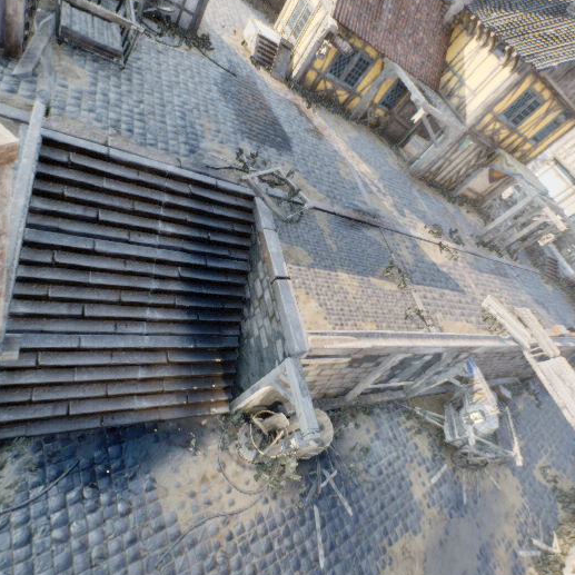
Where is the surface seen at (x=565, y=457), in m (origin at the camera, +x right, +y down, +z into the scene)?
(12.82, 7.79, 16.42)

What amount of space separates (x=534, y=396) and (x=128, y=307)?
19.7 metres

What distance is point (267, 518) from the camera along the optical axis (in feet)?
26.8

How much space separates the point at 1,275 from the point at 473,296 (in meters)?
13.1

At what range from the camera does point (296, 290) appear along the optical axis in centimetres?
776

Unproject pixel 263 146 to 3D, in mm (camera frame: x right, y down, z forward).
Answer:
(-715, -4211, 10370)

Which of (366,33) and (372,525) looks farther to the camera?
(366,33)

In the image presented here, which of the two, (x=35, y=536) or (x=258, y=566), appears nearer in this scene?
(x=35, y=536)

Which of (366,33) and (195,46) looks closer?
(195,46)

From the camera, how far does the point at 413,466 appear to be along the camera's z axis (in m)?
11.2

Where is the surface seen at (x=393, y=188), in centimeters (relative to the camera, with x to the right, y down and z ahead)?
(435, -409, 1425)

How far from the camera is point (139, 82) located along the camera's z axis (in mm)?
8759

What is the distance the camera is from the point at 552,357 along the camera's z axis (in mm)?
13289

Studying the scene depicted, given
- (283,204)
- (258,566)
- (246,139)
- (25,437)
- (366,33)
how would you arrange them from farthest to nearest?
(366,33) > (246,139) > (283,204) > (258,566) > (25,437)

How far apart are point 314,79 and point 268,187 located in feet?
26.9

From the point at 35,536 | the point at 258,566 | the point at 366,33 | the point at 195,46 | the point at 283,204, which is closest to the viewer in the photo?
the point at 35,536

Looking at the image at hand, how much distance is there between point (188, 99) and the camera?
9561mm

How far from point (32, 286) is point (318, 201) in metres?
7.04

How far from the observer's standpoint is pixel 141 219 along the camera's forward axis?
24.4ft

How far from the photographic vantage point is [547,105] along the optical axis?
1454 centimetres

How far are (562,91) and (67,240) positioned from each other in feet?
59.9

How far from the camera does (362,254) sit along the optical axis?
1010cm

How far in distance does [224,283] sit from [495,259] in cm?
1357
